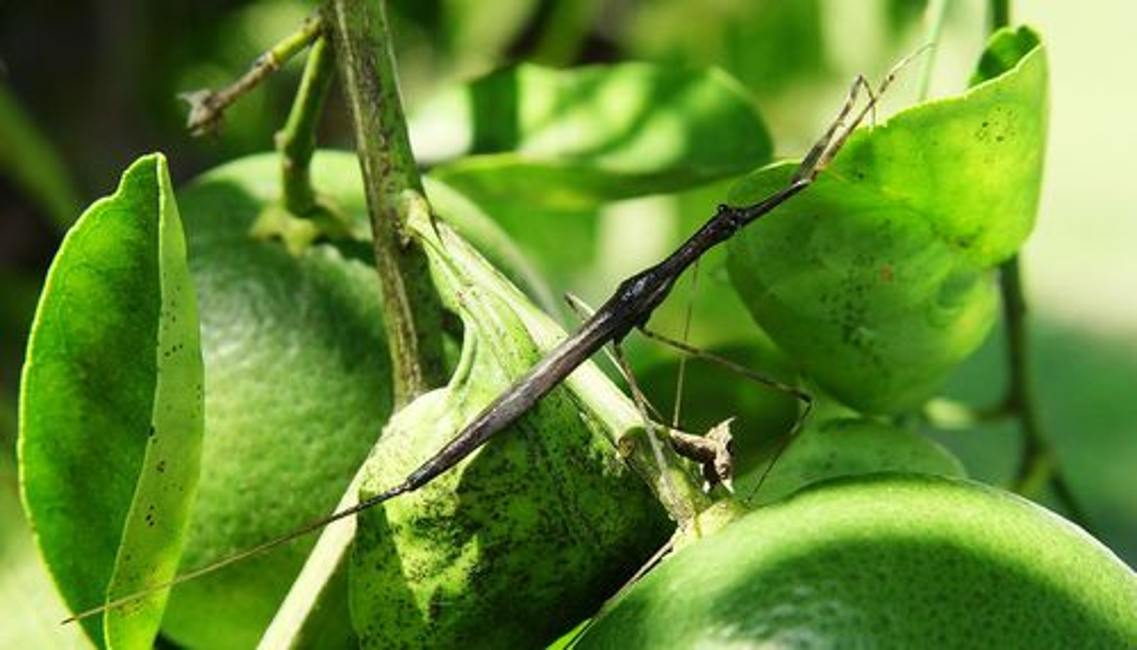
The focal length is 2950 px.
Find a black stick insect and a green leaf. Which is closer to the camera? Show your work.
Black stick insect: at (583, 337), depth ≈ 25.3 cm
Green leaf: at (899, 239), depth ≈ 28.3 cm
Comparison: 25.3 < 28.3
Closer: black stick insect
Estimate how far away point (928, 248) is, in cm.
28.6
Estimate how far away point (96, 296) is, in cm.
26.6
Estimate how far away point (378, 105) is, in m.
0.274
